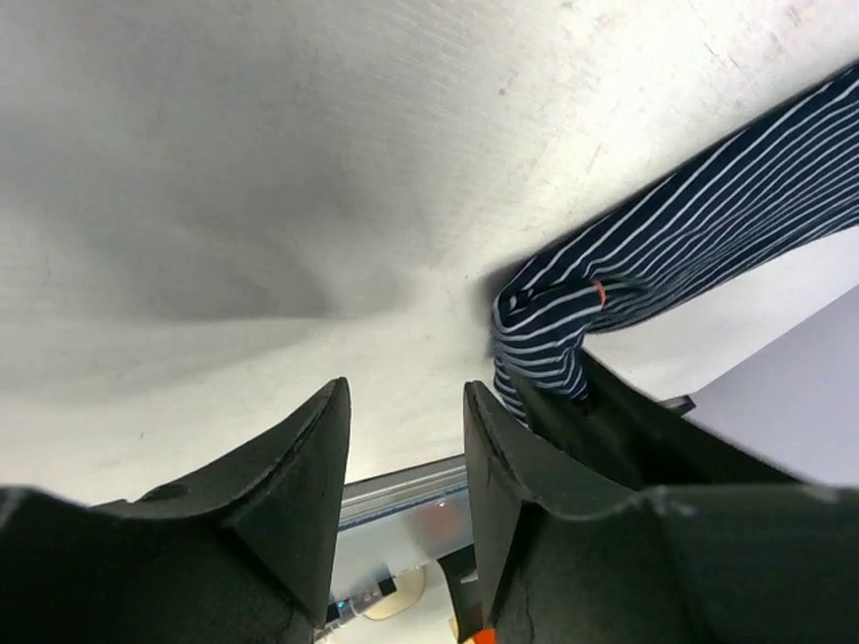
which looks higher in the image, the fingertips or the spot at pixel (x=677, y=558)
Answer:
the fingertips
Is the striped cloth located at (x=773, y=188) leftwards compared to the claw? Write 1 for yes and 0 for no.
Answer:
0
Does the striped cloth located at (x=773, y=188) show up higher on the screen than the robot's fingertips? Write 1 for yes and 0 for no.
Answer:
1
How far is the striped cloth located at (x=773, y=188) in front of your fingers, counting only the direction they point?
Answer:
9.1 centimetres
